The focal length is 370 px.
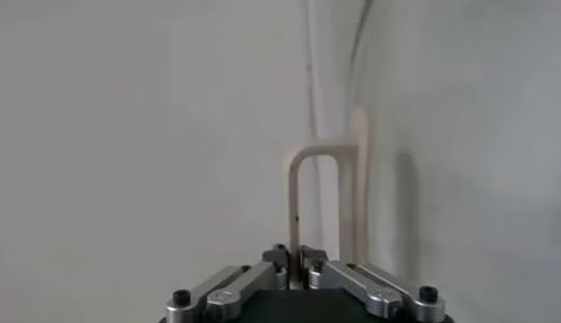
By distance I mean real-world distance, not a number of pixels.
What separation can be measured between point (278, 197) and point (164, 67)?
0.883 ft

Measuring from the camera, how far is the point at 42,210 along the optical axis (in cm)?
57.3

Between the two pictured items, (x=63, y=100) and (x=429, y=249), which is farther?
(x=63, y=100)

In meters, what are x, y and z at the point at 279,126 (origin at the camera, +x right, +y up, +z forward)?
(-0.001, 0.055, 0.592)

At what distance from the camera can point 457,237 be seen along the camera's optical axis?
0.601 feet

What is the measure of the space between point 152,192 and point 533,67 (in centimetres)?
54.7

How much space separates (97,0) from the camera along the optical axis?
1.808ft

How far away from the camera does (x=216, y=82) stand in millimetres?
578

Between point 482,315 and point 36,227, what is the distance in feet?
2.062

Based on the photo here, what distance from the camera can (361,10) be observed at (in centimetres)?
30.1

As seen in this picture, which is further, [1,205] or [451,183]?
[1,205]

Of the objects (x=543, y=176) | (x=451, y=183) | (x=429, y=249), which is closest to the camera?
(x=543, y=176)

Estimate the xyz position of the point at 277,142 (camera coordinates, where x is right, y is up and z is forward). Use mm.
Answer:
(-5, 30, 594)

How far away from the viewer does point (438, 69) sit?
0.189m

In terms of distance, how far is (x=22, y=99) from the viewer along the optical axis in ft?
1.825

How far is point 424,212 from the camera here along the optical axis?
0.218 meters

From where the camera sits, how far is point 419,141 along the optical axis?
0.217 meters

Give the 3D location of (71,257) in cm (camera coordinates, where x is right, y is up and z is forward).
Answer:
(-33.6, -15.4, 58.4)

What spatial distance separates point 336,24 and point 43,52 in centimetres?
44.4

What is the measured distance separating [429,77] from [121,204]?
0.519 metres

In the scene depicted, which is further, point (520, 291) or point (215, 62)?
point (215, 62)

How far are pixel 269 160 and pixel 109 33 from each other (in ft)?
1.018

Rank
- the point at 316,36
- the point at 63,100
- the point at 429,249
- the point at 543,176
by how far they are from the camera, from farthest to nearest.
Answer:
the point at 63,100
the point at 316,36
the point at 429,249
the point at 543,176
